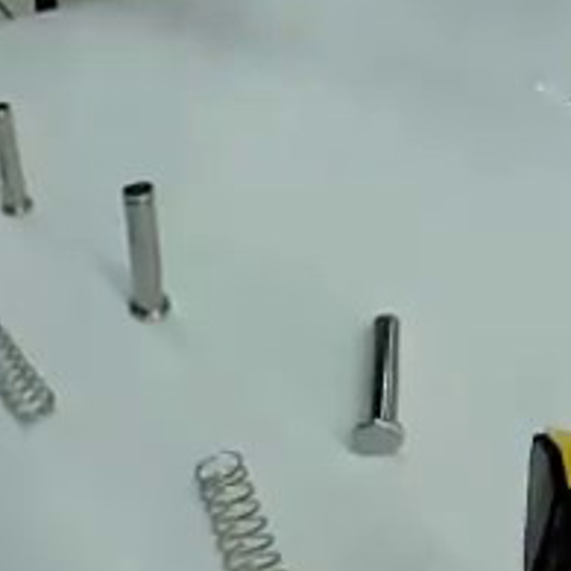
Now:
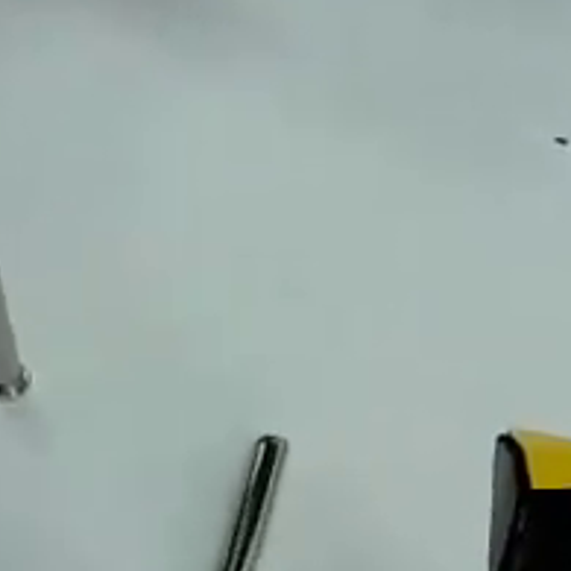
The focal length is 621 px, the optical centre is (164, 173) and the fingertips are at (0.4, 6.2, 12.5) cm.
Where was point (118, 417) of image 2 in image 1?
[252, 320]
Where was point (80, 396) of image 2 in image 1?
[215, 312]
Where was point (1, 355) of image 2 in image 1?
[148, 282]
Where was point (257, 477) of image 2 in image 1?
[380, 345]
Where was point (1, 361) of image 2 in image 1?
[147, 288]
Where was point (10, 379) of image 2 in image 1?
[153, 303]
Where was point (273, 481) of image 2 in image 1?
[393, 346]
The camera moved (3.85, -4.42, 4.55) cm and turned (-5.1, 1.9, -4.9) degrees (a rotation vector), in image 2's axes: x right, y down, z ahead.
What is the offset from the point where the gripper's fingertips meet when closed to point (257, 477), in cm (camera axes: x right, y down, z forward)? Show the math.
Match in image 1: (380, 345)
Lens distortion: too large to triangulate
Depth by eye ≈ 17.4 cm
Right of the camera ≈ 2.9 cm
Down from the camera ≈ 9.4 cm
Offset = (right, down, depth) − fingertips = (2.9, 9.4, 17.4) − (0.4, 6.2, 12.5) = (2.5, 3.2, 4.9) cm
Between the fingers? no
